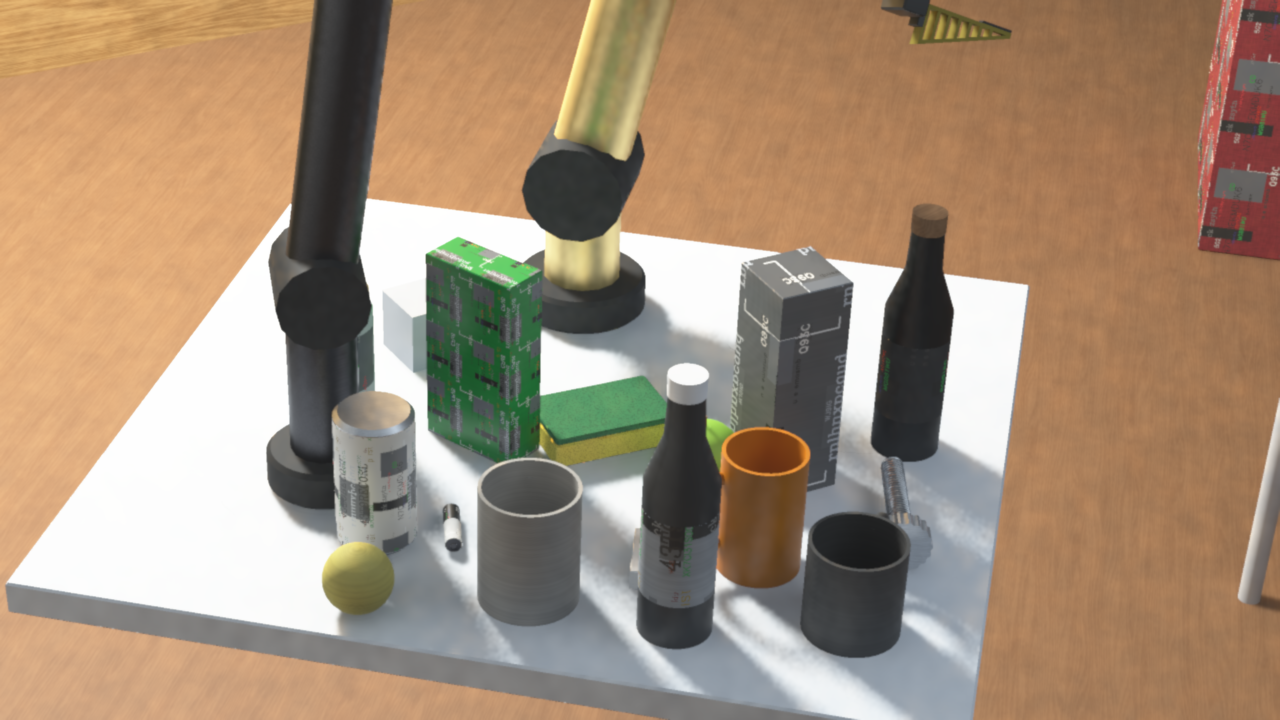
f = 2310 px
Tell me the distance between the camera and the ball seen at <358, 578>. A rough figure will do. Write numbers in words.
six feet
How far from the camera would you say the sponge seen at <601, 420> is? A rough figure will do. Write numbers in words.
seven feet
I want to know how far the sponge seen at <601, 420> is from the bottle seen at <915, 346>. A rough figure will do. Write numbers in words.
one foot
